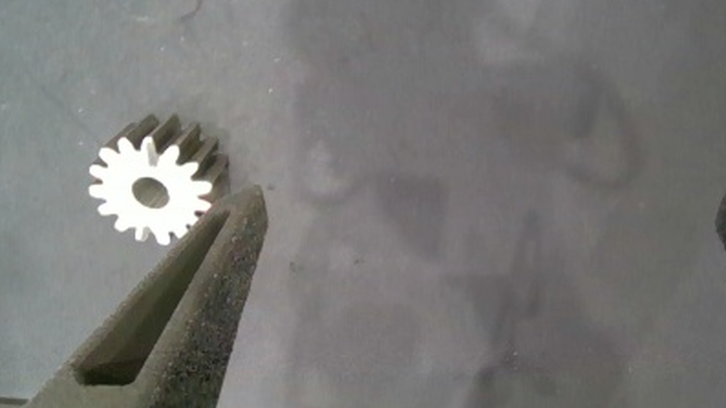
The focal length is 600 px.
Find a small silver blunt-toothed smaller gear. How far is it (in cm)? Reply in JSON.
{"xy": [160, 169], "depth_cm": 24.5}
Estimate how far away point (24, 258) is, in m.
0.300
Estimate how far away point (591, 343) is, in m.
0.343
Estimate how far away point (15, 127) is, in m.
0.266
